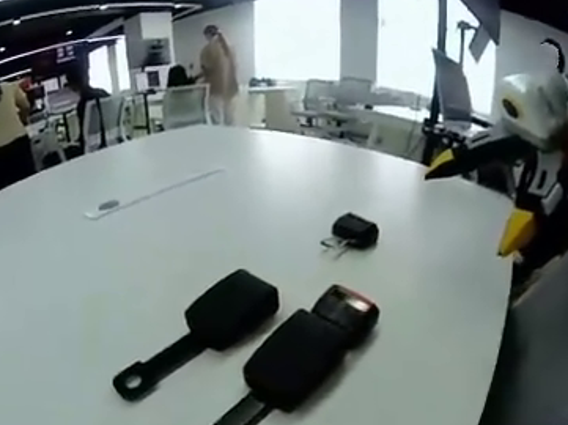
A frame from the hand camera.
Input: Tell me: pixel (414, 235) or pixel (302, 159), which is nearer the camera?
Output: pixel (414, 235)
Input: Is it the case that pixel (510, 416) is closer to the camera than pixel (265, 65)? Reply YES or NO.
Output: YES
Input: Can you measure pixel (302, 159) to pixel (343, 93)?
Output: about 3.927m
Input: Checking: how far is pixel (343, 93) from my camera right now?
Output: about 4.301m
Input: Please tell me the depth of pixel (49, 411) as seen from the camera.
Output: about 0.175m
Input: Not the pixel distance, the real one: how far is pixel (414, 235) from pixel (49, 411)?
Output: about 0.480m
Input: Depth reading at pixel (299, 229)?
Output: about 0.449m
